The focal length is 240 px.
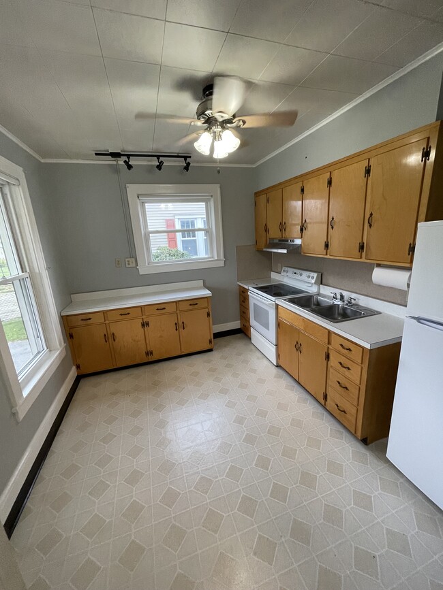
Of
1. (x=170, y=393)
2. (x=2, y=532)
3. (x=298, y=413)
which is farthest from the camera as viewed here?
(x=170, y=393)

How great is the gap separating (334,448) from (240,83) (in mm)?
2610

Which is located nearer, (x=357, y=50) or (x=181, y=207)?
(x=357, y=50)

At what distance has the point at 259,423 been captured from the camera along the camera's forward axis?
6.66ft

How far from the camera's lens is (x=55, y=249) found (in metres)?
2.72

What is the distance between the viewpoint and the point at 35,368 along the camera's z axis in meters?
2.06

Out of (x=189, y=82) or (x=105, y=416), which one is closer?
(x=189, y=82)

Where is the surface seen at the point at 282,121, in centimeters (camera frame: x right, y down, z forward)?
(54, -154, 209)

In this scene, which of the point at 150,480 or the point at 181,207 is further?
the point at 181,207

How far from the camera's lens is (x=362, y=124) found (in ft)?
5.94

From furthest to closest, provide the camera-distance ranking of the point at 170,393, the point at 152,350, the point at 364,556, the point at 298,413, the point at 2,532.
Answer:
the point at 152,350 > the point at 170,393 > the point at 298,413 > the point at 364,556 > the point at 2,532

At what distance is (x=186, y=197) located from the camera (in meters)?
3.26

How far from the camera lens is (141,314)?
9.50ft

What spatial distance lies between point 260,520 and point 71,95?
2877 mm

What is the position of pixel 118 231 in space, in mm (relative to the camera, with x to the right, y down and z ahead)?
(-1336, -826, 3070)

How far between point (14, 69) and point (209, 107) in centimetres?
108

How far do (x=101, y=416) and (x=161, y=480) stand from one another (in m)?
0.98

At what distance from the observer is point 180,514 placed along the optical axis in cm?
139

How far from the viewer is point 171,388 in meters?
2.59

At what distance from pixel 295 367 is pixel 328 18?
8.07ft

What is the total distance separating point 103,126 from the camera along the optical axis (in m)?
2.01

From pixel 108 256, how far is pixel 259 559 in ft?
10.3

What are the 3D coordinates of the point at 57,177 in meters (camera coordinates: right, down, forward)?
(-1.91, -1.38, 2.75)
